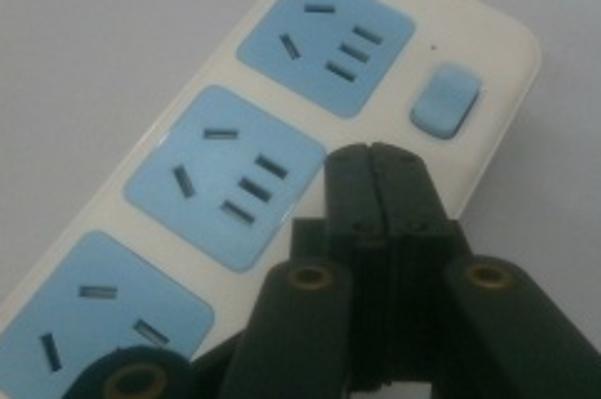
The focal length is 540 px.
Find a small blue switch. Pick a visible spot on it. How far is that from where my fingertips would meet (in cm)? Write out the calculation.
Where the fingertips would meet: at (363, 183), depth ~ 11.2 cm
Small blue switch: at (445, 100), depth ~ 12.5 cm
Forward = object depth - fingertip depth = 12.5 - 11.2 = 1.3 cm
Right of the fingertips ~ 2.0 cm
Down from the fingertips ~ -1.8 cm
Total distance = sqrt(forward**2 + right**2 + down**2) = sqrt(1.3**2 + 2.0**2 + (-1.8)**2) = 3.0 cm
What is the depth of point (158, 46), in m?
0.168
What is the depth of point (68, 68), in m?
0.164
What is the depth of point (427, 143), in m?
0.123
